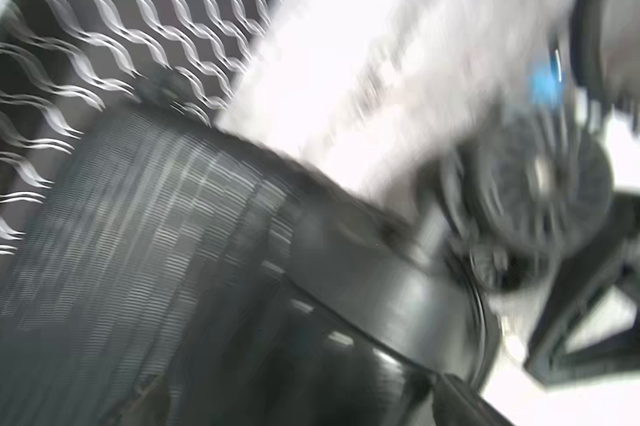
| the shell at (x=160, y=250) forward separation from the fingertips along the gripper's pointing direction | 4.4 inches. |
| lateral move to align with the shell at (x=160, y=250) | Left 3.9 inches. |
